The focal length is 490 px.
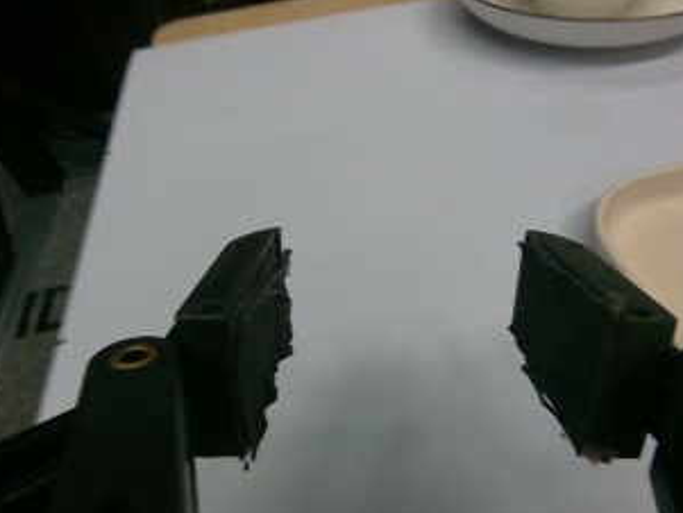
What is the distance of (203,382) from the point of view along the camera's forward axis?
76 mm

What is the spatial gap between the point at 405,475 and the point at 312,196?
0.441ft

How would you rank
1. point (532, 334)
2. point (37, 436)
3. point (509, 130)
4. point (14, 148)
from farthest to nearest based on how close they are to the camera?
point (14, 148)
point (509, 130)
point (532, 334)
point (37, 436)

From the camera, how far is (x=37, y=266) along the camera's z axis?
115.7 centimetres

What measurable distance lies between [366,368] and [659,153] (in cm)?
17.2

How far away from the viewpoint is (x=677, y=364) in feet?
0.229

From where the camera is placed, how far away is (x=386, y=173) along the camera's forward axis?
0.789 feet

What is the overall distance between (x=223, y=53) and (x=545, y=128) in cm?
23.1

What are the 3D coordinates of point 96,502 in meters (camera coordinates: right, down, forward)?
(-0.024, 0.024, 0.049)

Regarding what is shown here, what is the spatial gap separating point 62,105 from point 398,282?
1.359 meters

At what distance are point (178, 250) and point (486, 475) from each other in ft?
0.517

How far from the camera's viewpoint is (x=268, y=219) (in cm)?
23.0

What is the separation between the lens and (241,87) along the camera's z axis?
1.038 feet

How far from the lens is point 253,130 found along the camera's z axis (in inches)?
11.10

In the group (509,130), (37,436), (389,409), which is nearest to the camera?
(37,436)

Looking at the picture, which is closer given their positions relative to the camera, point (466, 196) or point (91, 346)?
point (91, 346)

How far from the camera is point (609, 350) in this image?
73mm

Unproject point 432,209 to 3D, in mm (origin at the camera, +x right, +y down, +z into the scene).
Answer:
(41, -21, 219)

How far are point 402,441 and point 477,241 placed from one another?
8.9cm

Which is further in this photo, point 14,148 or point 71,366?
point 14,148

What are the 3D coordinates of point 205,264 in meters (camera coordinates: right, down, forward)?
(-0.059, 0.003, 0.216)

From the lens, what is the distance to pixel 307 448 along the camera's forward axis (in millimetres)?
157

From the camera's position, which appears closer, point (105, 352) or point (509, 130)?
point (105, 352)
